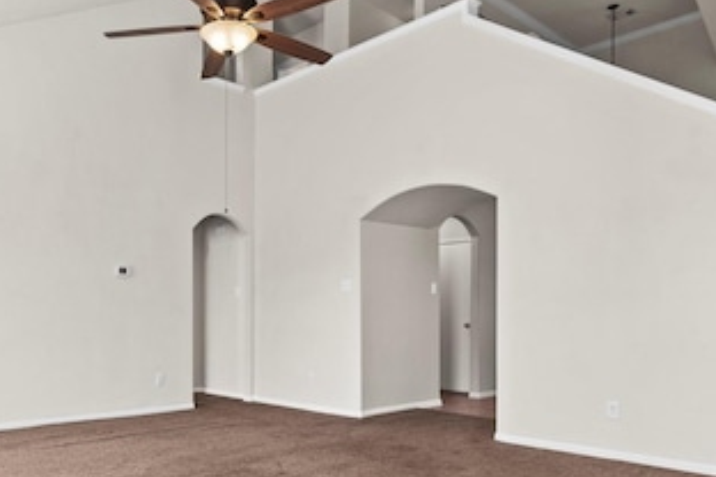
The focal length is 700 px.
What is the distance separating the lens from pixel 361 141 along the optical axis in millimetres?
6912

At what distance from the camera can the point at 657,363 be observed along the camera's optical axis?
513 cm

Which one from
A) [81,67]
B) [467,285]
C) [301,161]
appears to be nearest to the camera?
[81,67]

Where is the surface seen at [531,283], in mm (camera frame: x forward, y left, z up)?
(5730, -1287, -371)

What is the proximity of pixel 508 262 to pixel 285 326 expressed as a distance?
8.34 ft

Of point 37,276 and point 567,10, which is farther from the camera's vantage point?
point 567,10

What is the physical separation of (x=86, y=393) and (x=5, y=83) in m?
2.82

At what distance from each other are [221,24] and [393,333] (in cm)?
390

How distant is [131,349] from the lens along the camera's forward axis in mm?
6408

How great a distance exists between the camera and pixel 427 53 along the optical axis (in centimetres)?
648

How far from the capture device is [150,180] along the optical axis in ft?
22.1

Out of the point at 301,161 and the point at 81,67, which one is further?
the point at 301,161

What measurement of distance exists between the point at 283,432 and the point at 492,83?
3.30 metres

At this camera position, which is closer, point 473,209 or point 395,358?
point 395,358

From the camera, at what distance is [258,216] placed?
771 centimetres

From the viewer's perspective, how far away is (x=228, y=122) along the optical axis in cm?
757

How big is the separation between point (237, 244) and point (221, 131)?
1254mm

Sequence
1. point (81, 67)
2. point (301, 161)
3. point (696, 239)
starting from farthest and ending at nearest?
1. point (301, 161)
2. point (81, 67)
3. point (696, 239)

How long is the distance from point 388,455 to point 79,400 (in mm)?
2907

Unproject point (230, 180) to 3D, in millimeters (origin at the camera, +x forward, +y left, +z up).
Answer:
(7526, 1399, 625)

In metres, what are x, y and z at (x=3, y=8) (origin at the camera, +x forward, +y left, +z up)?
(5.16, 2.72, 1.78)

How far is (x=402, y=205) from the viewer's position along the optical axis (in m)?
6.92

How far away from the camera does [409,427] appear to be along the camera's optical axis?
6144 millimetres
